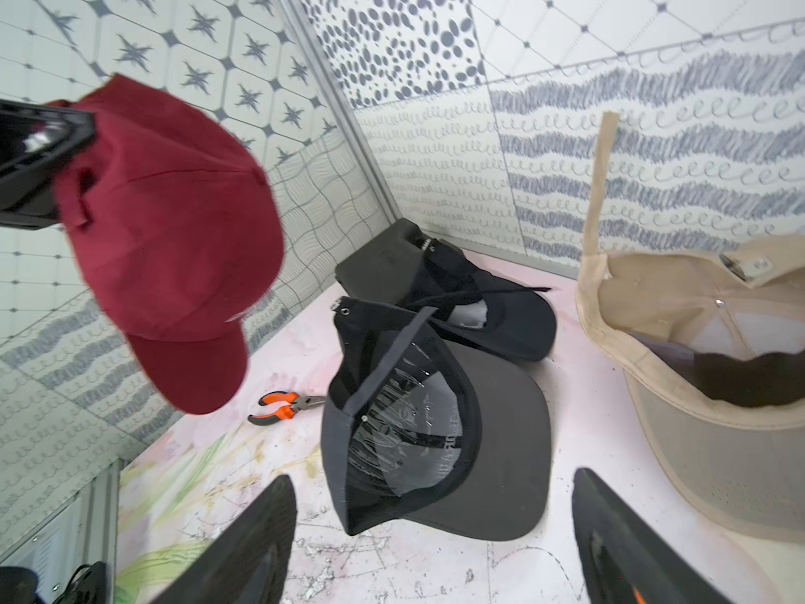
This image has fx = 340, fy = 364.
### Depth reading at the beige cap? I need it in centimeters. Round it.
34

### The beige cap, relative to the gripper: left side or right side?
right

